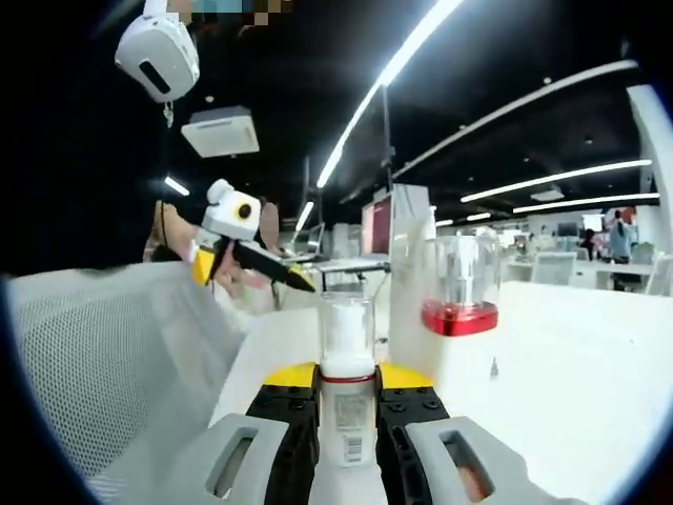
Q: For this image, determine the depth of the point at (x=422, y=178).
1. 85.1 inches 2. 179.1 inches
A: 2. 179.1 inches
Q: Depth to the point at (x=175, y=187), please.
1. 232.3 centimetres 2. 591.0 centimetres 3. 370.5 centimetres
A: 3. 370.5 centimetres
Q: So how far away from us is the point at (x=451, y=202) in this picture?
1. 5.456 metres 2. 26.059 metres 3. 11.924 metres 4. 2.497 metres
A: 1. 5.456 metres
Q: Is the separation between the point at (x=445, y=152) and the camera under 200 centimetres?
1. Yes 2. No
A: 2. No
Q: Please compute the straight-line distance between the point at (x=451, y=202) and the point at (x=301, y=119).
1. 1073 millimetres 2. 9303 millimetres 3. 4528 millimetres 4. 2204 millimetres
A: 3. 4528 millimetres
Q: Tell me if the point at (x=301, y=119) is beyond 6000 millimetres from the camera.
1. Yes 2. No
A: 2. No
